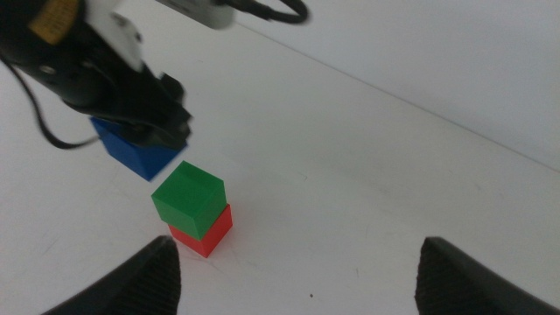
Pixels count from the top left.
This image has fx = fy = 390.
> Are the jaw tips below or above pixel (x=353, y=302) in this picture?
Above.
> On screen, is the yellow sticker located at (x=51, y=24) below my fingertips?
No.
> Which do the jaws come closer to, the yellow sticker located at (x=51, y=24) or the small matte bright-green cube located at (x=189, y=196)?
The yellow sticker.
